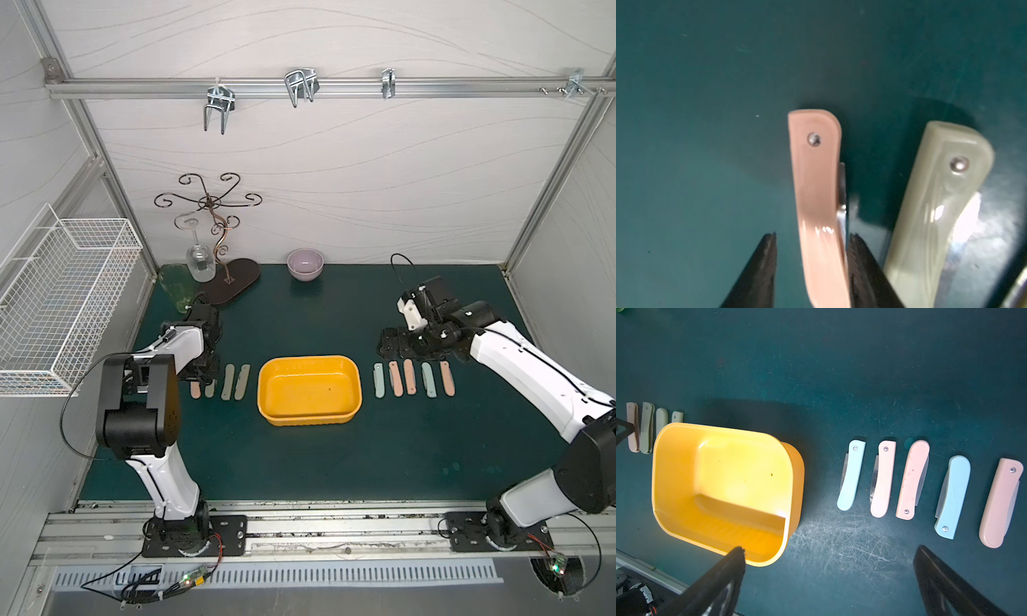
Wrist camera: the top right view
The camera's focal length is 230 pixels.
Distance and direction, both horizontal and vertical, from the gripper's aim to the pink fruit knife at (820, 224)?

The move is 0.002 m to the right and 0.007 m up.

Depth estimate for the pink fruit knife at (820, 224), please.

It's 0.098 m away.

